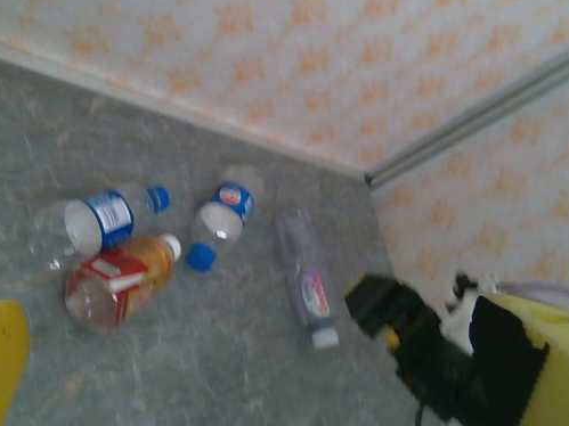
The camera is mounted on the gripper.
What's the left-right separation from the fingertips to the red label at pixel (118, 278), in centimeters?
Looks like 11.5cm to the left.
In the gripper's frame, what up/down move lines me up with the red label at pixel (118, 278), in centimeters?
Go 19.8cm down.
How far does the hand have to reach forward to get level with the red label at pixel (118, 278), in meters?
About 0.235m, forward only.
